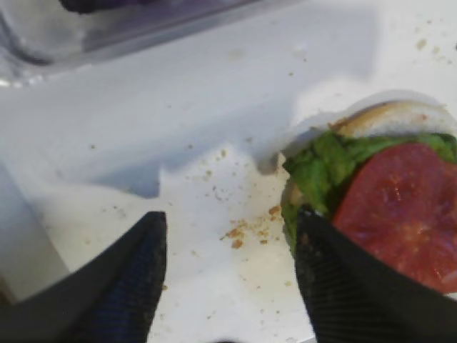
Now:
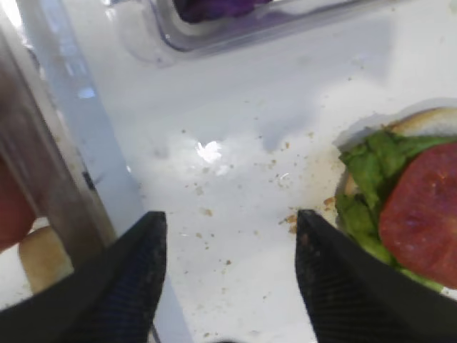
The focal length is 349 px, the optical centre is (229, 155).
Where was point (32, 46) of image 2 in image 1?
out of view
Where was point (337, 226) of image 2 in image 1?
[284, 236]
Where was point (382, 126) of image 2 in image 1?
[329, 125]
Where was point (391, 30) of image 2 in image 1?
[335, 14]
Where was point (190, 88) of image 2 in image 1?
[93, 93]
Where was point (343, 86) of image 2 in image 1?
[283, 83]
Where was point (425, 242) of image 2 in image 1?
[378, 254]
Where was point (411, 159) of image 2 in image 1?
[362, 164]
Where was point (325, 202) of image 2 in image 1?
[270, 211]
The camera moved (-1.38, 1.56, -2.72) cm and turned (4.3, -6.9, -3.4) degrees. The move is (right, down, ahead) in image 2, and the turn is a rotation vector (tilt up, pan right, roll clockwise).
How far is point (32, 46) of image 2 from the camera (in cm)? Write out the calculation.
In image 1: out of view, so can't triangulate
Depth ≈ 14.1 cm
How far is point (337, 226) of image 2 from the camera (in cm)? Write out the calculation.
In image 1: (284, 236)
Lens distortion: small
With the camera's turn undone = (284, 236) rotated by (-4.3, 6.9, 3.4) degrees = (324, 271)
Disparity in y = 271 - 226 = 45 px
Pixels from centre = 271 - 155 = 116 px
Depth = (focal length · move down - pixels from centre · move ahead) / disparity = (349 · 1.56 - 116 · (-2.72)) / 45 = (544.44 - (-315.52)) / 45 = 859.96 / 45 = 19.1 cm
